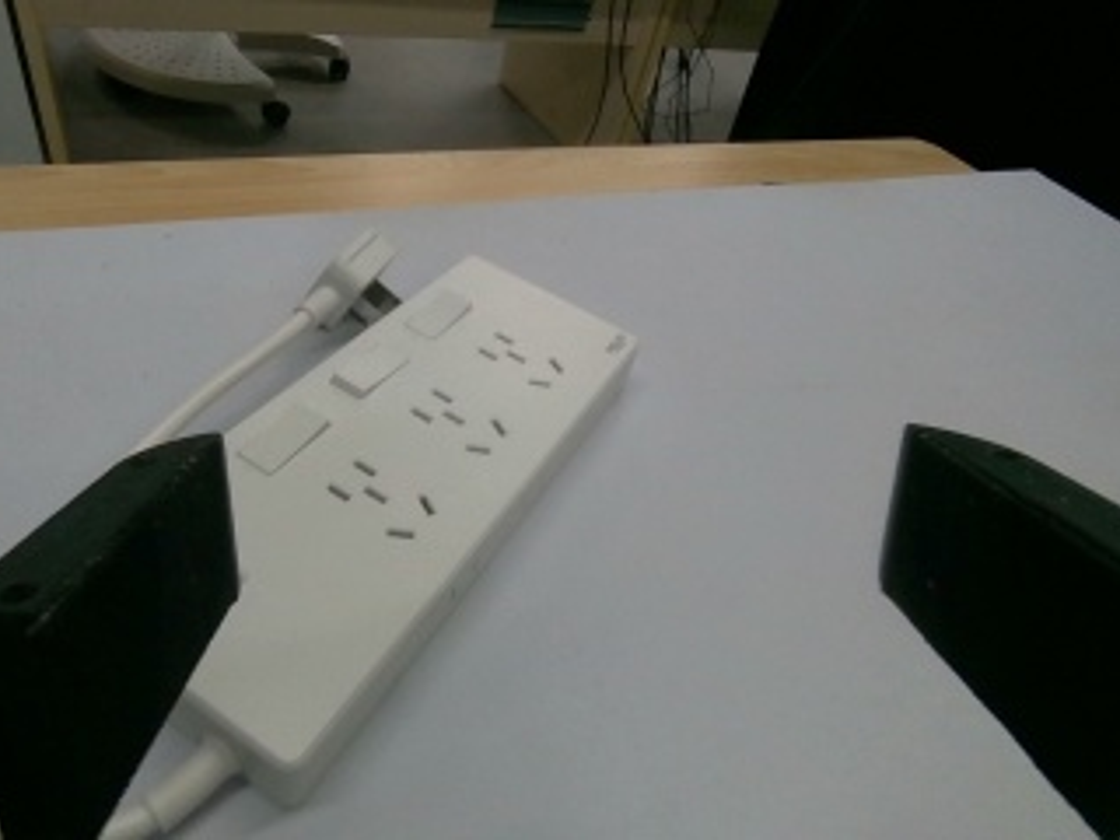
**Question:** How much distance separates the camera from the power strip? (Unit: cm)
**Answer:** 24.4

**Question:** Does the power strip measure less than 5.3 cm from side to side?
**Answer:** Nope.

